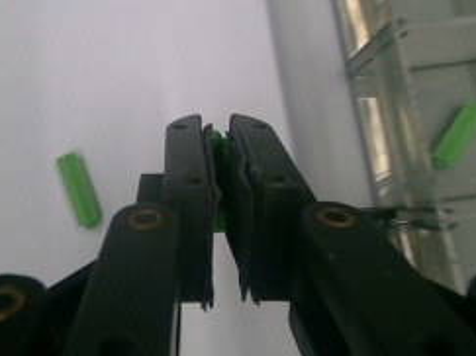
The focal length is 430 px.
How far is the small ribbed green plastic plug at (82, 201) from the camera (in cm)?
14.5
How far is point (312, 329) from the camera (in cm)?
6.7
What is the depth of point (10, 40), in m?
0.155
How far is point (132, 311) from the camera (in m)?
0.052
